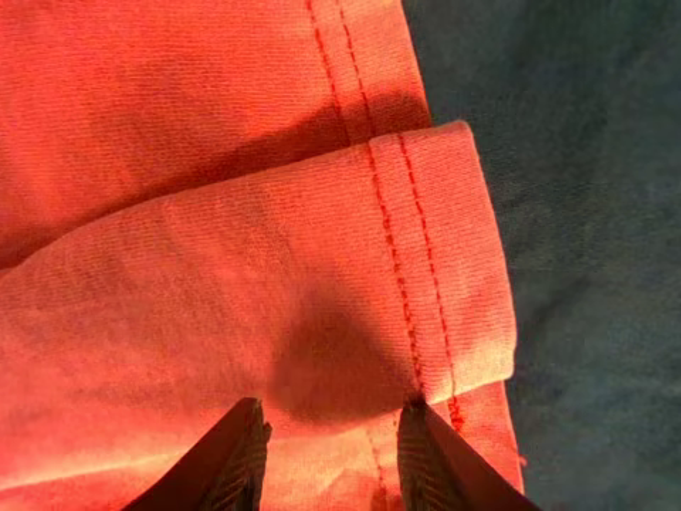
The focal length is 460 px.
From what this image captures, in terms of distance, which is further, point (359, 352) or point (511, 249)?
point (511, 249)

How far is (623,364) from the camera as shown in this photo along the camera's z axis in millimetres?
119

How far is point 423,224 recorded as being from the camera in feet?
0.282

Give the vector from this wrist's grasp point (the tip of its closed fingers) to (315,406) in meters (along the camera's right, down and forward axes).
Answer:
(-0.003, -0.003, 0.002)

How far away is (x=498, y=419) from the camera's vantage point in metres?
0.107

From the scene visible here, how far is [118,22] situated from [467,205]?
8.1cm

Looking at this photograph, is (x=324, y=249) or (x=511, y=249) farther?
(x=511, y=249)

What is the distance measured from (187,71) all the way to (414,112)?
4.9cm

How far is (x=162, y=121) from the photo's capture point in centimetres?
9.8

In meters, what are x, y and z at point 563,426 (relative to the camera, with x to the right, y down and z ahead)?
(0.059, 0.045, 0.122)

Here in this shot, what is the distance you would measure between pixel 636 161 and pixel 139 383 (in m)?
0.122

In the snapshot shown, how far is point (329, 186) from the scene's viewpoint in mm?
87

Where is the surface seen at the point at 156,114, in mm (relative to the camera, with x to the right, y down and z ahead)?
(-40, -30, 98)

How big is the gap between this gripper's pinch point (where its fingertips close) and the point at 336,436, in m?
0.013

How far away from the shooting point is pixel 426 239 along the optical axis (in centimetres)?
8.6

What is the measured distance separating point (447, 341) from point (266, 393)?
40 mm

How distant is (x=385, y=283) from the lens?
0.088 m

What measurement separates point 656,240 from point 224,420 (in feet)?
0.349

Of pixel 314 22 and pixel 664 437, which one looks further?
pixel 664 437

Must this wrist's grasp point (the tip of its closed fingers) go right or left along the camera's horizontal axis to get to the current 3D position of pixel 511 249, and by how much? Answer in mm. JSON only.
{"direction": "right", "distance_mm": 44}

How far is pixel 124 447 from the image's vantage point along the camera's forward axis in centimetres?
10.0

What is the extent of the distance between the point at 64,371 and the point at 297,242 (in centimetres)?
5.6

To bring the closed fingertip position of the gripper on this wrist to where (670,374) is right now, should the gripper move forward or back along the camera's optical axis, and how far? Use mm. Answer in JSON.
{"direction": "forward", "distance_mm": 23}

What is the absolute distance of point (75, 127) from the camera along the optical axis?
0.099m

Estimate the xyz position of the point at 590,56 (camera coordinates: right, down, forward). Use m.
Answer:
(0.056, -0.045, 0.104)
